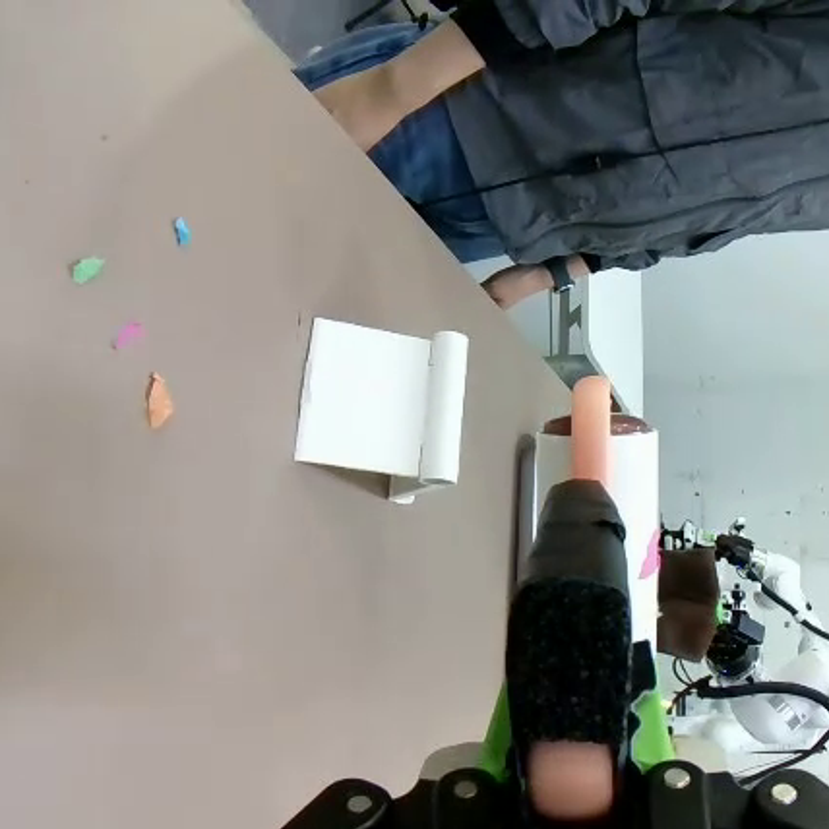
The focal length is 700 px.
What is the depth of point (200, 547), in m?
0.363
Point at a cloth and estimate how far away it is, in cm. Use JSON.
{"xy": [661, 126], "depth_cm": 67.3}
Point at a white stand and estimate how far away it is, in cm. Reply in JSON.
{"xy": [380, 392], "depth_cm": 47.7}
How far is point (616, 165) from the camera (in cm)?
72.7
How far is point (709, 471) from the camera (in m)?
3.951
